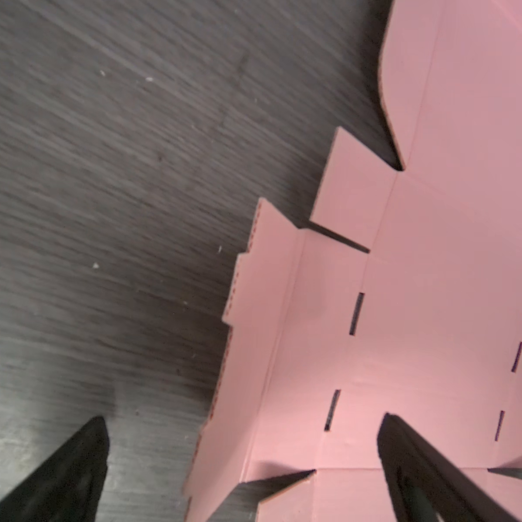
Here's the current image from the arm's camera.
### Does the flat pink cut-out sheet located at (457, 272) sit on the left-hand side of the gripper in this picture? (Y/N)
N

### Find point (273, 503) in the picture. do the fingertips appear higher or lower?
higher

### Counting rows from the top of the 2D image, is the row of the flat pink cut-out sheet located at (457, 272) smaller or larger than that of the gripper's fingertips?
smaller

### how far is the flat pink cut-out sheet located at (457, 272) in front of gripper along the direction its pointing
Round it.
about 0.08 metres

